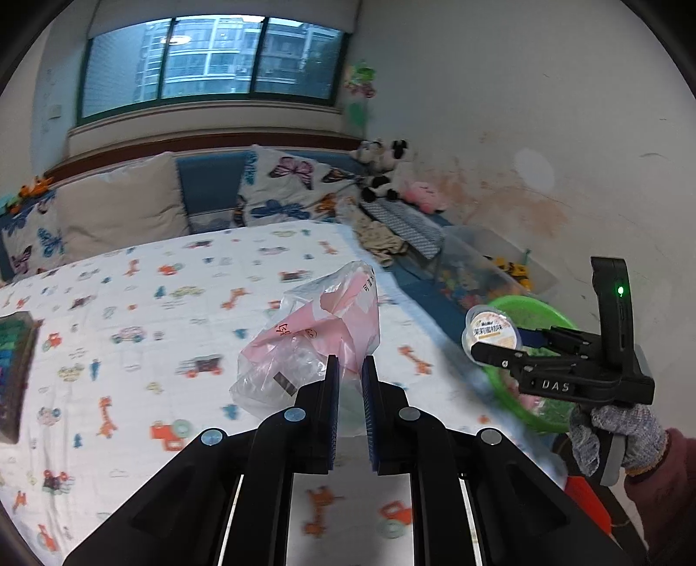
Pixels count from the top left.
Find the distance between the surface at 205,301 and the camera.
Answer: 0.337 metres.
How much distance separates the camera from the surface at 227,93?
Answer: 1.336 metres.
Estimate the camera's range to the surface at 238,97.
Answer: 1.385 metres.
Which one is deeper in the image, the surface at 497,278 or the surface at 406,167?
Answer: The surface at 406,167.
Give me the direct distance from the surface at 227,93 to the surface at 406,167.
Answer: 1.380 metres.
How far from the camera would you say the surface at 489,323 is?
Answer: 0.250 metres.
Compute the depth of the surface at 415,365 in camera coordinates.
Answer: 0.319 metres.
